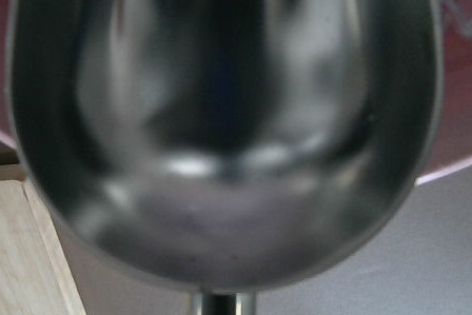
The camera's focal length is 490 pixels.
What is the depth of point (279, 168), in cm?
11.6
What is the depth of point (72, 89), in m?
0.116
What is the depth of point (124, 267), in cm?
11.7
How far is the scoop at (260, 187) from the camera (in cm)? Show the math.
Physical size ≈ 9.5 cm
Endpoints: (39, 187), (410, 187)
Size in the image = 410 − 39 = 371 px
Depth = focal length × physical size / size in the image = 490 × 9.5 / 371 = 12.5 cm
